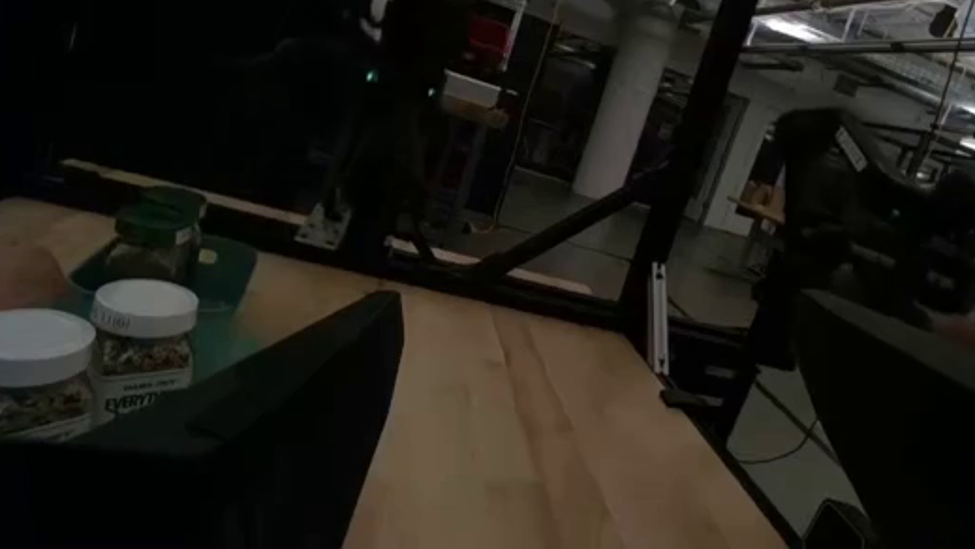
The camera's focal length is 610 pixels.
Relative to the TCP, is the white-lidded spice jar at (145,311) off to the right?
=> No
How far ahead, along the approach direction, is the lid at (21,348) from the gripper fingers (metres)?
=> Approx. 0.109 metres
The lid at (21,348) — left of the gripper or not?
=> Yes
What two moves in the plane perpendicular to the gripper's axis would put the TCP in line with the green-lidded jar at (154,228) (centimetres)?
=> Left: 28.4 centimetres / down: 9.5 centimetres
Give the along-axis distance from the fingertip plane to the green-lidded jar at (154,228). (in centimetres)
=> Approx. 29.2 centimetres
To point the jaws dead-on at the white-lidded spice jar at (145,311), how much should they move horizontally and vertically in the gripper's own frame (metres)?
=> Left: 0.209 metres / down: 0.090 metres
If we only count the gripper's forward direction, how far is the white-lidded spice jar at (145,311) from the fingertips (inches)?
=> Approx. 6.5 inches
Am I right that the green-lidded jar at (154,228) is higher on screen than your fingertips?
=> Yes
